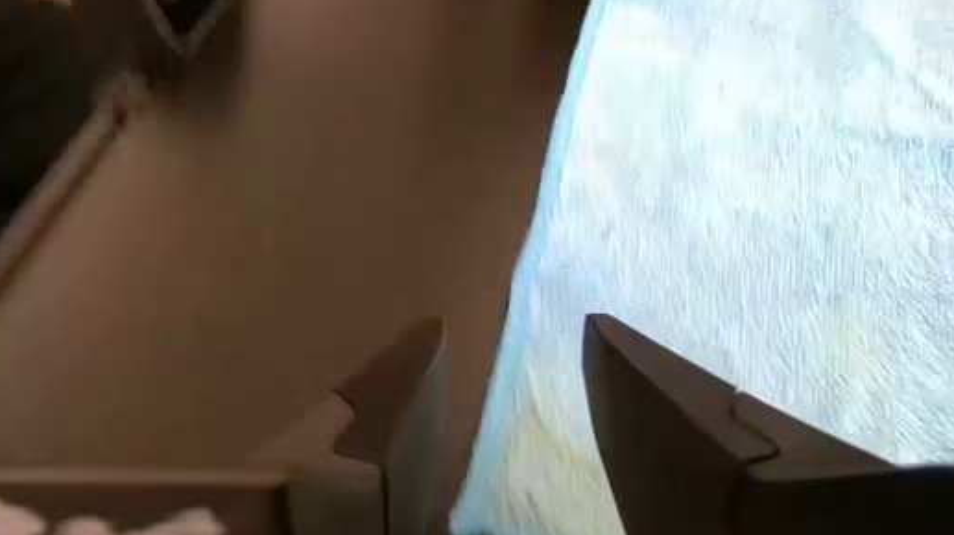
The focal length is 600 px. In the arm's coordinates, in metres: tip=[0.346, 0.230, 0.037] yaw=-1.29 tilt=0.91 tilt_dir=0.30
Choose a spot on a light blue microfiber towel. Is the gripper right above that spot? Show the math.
Light blue microfiber towel: at (790, 214)
Where the gripper would land: (500, 411)
Gap right in the image ≈ 0.090 m
Gap up in the image ≈ 0.059 m
Image right, in the arm's axes = (cos(yaw), sin(yaw)) = (cos(-1.29), sin(-1.29)) = (0.277, -0.961)
Image up, in the arm's axes = (-sin(yaw), cos(yaw)) = (0.961, 0.277)
Move = gap right × image right + gap up × image up = 0.090 × (0.277, -0.961) + 0.059 × (0.961, 0.277) = (0.082, -0.070) m
Goal = tip + move = (0.346, 0.230) + (0.082, -0.070) = (0.428, 0.160) m
Distance to move = √(0.082² + (-0.070)²) = 0.108 m
Lined up (within 0.02 m)? 0.108 ≥ 0.02, so no
